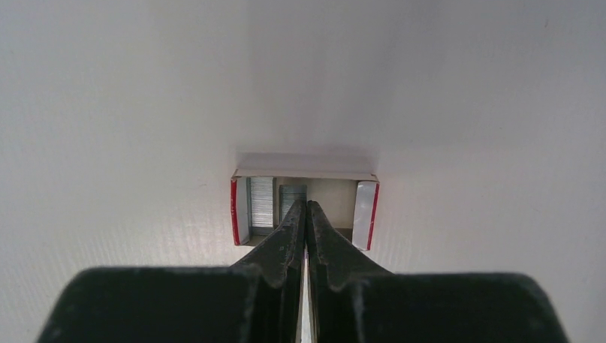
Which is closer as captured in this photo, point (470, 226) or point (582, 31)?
point (582, 31)

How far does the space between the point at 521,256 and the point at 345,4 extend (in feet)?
0.516

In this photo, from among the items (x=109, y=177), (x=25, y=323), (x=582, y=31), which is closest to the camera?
(x=582, y=31)

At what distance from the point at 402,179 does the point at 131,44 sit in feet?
0.449

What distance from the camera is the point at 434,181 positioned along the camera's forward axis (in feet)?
0.514

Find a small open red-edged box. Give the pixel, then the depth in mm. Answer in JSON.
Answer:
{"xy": [368, 206], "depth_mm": 152}

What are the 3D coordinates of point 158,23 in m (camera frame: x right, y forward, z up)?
(-0.060, 0.135, 0.062)

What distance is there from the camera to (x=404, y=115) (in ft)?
0.477

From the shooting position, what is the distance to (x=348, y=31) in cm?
13.3

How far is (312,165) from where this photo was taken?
155 millimetres

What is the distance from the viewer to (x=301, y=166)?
0.510 ft

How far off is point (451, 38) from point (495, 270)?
12.6cm

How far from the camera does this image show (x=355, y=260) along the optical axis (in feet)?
0.262

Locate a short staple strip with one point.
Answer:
[293,192]

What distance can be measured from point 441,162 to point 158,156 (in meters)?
0.136

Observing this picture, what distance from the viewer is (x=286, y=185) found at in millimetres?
158

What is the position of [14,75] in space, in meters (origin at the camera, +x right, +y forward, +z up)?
(-0.128, 0.144, 0.043)

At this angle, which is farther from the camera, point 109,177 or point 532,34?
point 109,177

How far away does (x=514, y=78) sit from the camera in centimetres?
13.8
